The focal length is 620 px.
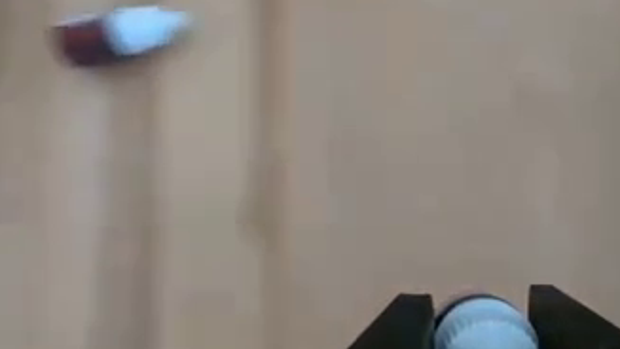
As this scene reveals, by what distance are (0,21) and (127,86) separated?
64 mm

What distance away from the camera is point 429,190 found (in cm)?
22.8

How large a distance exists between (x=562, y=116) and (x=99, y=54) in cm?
17.9

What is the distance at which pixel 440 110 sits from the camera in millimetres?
233

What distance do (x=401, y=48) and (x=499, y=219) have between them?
0.077m

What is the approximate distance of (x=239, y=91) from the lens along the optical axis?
25.3cm

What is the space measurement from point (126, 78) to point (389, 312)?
201 mm

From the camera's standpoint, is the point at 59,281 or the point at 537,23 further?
the point at 59,281

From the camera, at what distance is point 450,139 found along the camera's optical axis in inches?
9.06

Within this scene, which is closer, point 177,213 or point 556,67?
point 556,67

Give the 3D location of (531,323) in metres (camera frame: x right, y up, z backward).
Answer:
(0.034, -0.023, -0.089)

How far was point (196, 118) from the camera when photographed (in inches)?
10.04

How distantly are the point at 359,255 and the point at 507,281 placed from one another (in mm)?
56

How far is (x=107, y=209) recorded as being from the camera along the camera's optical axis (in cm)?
25.7

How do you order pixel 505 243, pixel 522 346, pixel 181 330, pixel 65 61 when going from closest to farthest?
1. pixel 522 346
2. pixel 505 243
3. pixel 181 330
4. pixel 65 61

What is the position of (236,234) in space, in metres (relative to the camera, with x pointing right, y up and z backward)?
(-0.027, -0.023, -0.243)

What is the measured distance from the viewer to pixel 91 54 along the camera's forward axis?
0.254 meters

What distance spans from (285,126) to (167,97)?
0.163 feet

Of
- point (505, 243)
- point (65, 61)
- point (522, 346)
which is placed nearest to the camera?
point (522, 346)

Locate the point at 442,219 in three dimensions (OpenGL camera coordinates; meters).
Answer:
(0.050, -0.017, -0.225)

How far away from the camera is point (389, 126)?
23.6 cm

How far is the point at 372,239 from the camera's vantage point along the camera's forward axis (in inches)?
9.06
